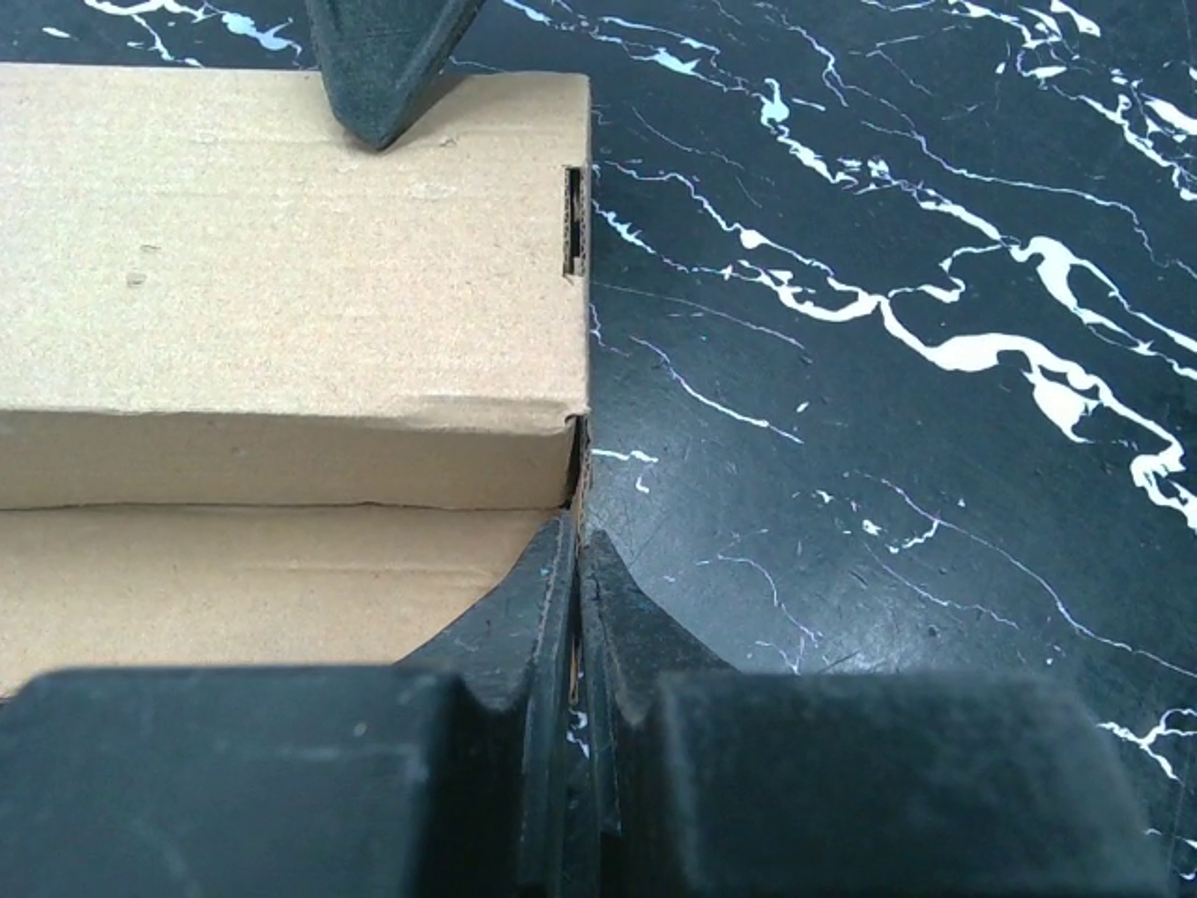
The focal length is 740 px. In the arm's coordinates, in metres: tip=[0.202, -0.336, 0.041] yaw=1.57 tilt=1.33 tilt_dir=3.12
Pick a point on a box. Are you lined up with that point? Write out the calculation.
Box: pixel (281, 262)
Spot straight below the gripper: (571, 585)
Gap right in the picture ~ -0.060 m
Gap up in the picture ~ 0.050 m
Picture right, in the arm's axes = (cos(yaw), sin(yaw)) = (cos(1.57), sin(1.57)) = (0.001, 1.000)
Picture up, in the arm's axes = (-sin(yaw), cos(yaw)) = (-1.000, 0.001)
Move = gap right * picture right + gap up * picture up = -0.060 * (0.001, 1.000) + 0.050 * (-1.000, 0.001) = (-0.050, -0.060) m
New position = tip + move = (0.202, -0.336) + (-0.050, -0.060) = (0.152, -0.396) m
Distance to move = sqrt((-0.050)**2 + (-0.060)**2) = 0.078 m
Lined up (within 0.02 m)? 0.078 >= 0.02, so no
